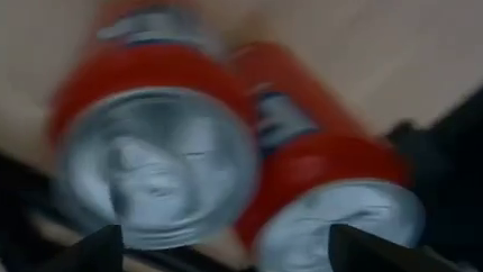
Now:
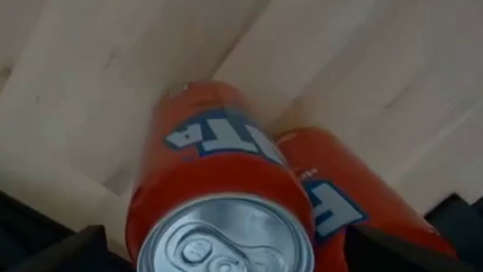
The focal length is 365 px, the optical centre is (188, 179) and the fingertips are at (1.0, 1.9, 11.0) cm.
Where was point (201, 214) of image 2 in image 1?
[133, 117]
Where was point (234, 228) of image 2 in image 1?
[169, 134]
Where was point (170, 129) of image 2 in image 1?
[104, 25]
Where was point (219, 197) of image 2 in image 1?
[152, 91]
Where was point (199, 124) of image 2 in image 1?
[134, 18]
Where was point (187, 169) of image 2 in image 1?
[113, 58]
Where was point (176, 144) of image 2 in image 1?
[106, 36]
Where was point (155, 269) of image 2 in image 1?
[80, 179]
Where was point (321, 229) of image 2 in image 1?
[267, 140]
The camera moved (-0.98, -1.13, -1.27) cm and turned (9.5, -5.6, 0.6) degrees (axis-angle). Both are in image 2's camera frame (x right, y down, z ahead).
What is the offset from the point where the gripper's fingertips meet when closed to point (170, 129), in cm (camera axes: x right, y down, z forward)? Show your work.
In image 1: (104, 25)
Lens distortion: small
Without the rotation = (104, 25) rotated by (-9.5, 5.6, -0.6) degrees = (143, 95)
Disparity in y = 95 − 129 = -34 px
Pixels from centre = 95 − 179 = -84 px
Depth = (focal length × move down − pixels from centre × move ahead) ÷ disparity = (365 × (-1.13) − (-84) × (-1.27)) ÷ (-34) = (-412.45 − 106.68) ÷ (-34) = -519.13 ÷ (-34) = 15.3 cm
Right of the camera = (x − centre x) × depth ÷ focal length = (170 − 188) × 15.3 ÷ 365 = -0.8 cm
Down from the camera = (y − centre y) × depth ÷ focal length = (129 − 179) × 15.3 ÷ 365 = -2.1 cm
Offset = (right, down, depth) − fingertips = (-0.8, -2.1, 15.3) − (1.0, 1.9, 11.0) = (-1.8, -4.0, 4.3) cm
Is that point where the fingertips would close? no
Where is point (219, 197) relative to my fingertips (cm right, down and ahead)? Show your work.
In image 1: (152, 91)
Lens distortion: small
Without the rotation = (152, 91) rotated by (-9.5, 5.6, -0.6) degrees = (188, 154)
Disparity in y = 154 − 197 = -43 px
Pixels from centre = 154 − 179 = -25 px
Depth = (focal length × move down − pixels from centre × move ahead) ÷ disparity = (365 × (-1.13) − (-25) × (-1.27)) ÷ (-43) = (-412.45 − 31.75) ÷ (-43) = -444.2 ÷ (-43) = 10.3 cm
Right of the camera = (x − centre x) × depth ÷ focal length = (219 − 188) × 10.3 ÷ 365 = 0.9 cm
Down from the camera = (y − centre y) × depth ÷ focal length = (197 − 179) × 10.3 ÷ 365 = 0.5 cm
Offset = (right, down, depth) − fingertips = (0.9, 0.5, 10.3) − (1.0, 1.9, 11.0) = (-0.1, -1.4, -0.7) cm
Is that point where the fingertips would close? maybe
